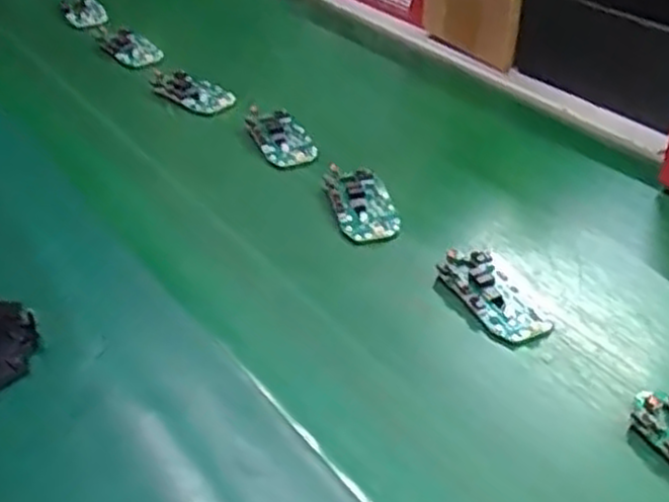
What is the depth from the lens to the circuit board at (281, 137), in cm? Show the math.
Edge pixels: (253, 106), (298, 166)
Physical size across the view ≈ 6.5 cm
Size in pixels = sqrt((298 - 253)^2 + (166 - 106)^2) = 75 px
Focal length ≈ 790 px
Distance = focal length * physical size / size in pixels = 790 * 6.5 / 75 = 68.5 cm
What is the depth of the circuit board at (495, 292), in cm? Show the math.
Edge pixels: (451, 249), (534, 340)
Physical size across the view ≈ 8.2 cm
Size in pixels = sqrt((534 - 451)^2 + (340 - 249)^2) = 123 px
Distance = focal length * physical size / size in pixels = 790 * 8.2 / 123 = 52.7 cm
